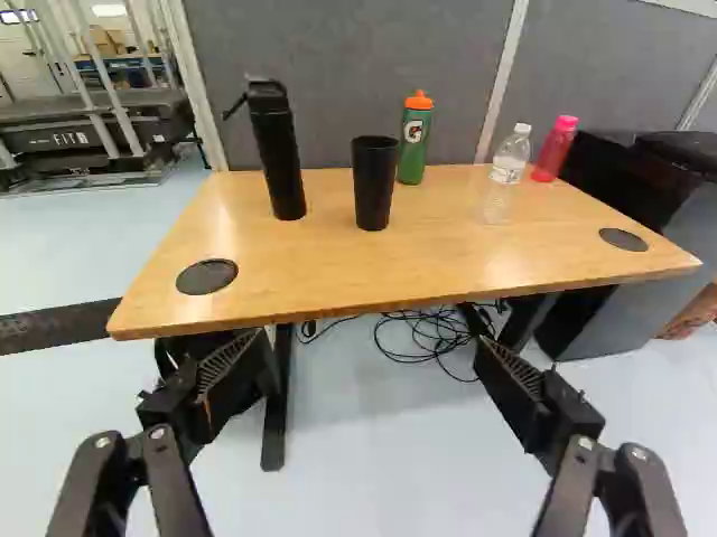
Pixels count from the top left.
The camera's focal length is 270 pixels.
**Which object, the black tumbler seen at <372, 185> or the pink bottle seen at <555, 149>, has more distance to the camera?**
The pink bottle.

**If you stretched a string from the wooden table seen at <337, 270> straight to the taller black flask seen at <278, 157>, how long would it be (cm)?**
24.7 cm.

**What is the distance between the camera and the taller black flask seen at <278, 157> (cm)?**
50.3 cm.

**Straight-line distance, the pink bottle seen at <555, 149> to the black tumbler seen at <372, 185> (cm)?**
60.9 cm.

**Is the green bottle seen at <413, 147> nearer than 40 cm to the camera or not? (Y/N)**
N.

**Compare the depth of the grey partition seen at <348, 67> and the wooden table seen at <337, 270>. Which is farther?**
The grey partition.

